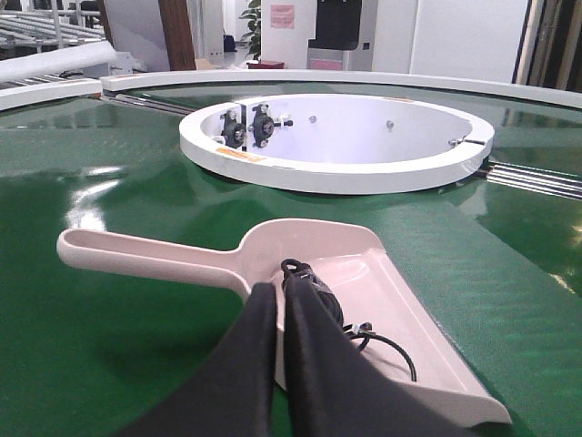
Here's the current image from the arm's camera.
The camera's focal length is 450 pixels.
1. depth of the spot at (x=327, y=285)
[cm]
42.5
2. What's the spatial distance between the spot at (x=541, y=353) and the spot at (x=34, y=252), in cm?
48.0
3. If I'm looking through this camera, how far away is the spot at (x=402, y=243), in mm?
509
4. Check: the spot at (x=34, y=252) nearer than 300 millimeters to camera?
no
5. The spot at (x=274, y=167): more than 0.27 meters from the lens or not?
yes
